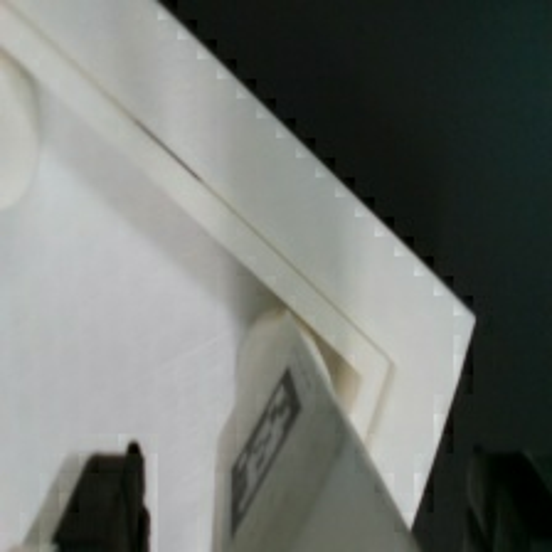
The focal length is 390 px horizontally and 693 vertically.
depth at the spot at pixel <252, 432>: 0.094 m.
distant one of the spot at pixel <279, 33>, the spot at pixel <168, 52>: The spot at pixel <279, 33>.
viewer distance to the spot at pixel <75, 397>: 0.143 m.
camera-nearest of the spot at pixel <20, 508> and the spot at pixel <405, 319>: The spot at pixel <405, 319>.
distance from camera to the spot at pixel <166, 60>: 0.112 m.
